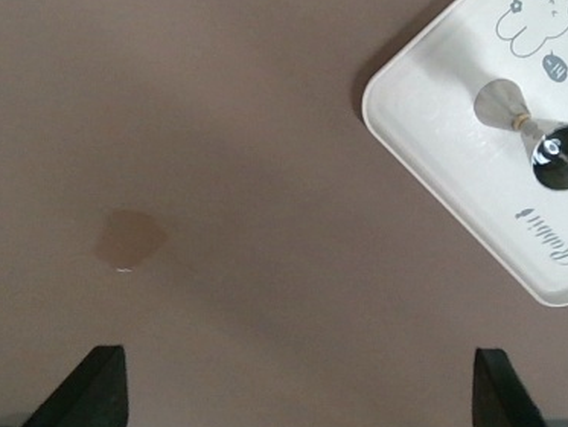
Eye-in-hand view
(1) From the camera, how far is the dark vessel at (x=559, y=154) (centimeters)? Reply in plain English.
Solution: Maybe 36.0 cm.
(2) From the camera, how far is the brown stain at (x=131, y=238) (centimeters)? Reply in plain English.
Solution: Maybe 50.3 cm.
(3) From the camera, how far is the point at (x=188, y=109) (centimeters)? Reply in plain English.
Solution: Maybe 45.2 cm.
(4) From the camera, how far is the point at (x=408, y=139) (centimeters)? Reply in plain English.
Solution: Maybe 47.0 cm.
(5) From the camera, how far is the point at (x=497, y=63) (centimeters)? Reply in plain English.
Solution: Maybe 44.4 cm.
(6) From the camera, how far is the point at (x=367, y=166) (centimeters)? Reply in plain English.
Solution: Maybe 48.4 cm.
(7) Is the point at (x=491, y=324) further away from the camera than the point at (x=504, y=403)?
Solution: yes
